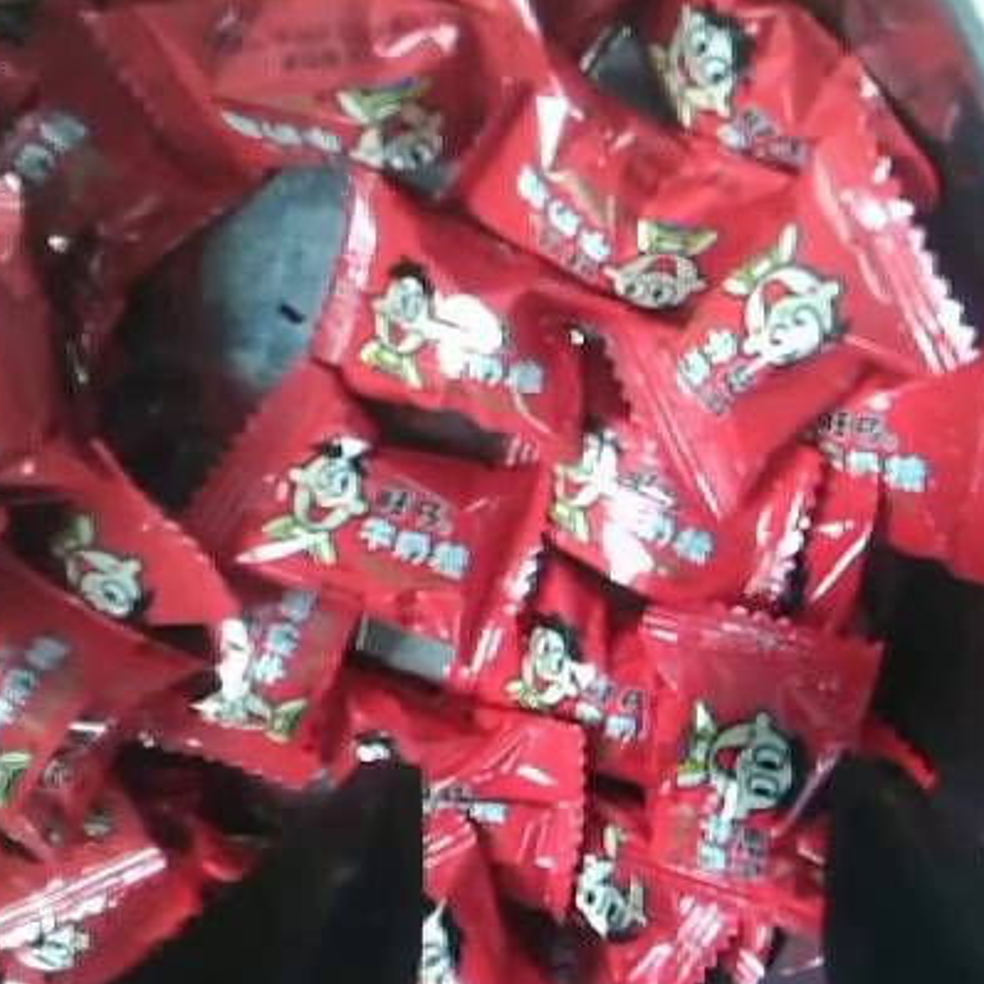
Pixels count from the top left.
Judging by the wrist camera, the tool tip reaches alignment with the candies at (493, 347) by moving up.
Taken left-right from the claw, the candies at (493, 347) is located 16 millimetres to the left.
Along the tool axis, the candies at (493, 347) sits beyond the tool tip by 47 millimetres.
